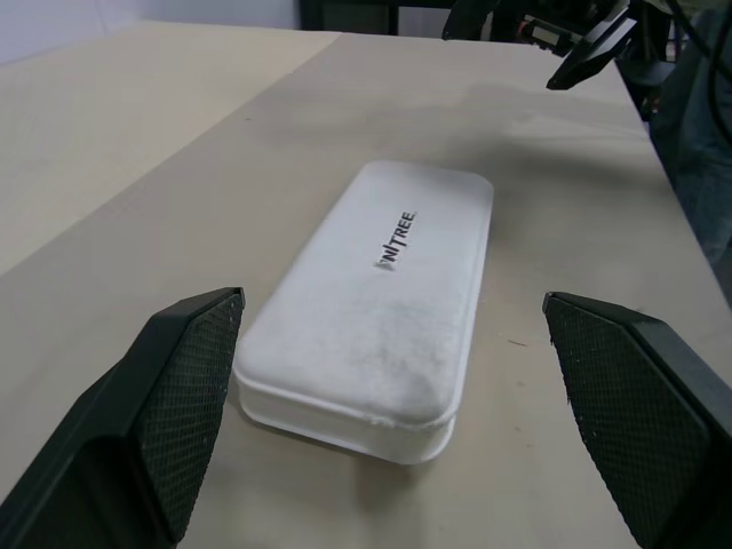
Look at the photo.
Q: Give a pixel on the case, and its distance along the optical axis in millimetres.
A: (378, 286), 194 mm
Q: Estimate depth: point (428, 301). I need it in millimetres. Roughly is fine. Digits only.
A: 187
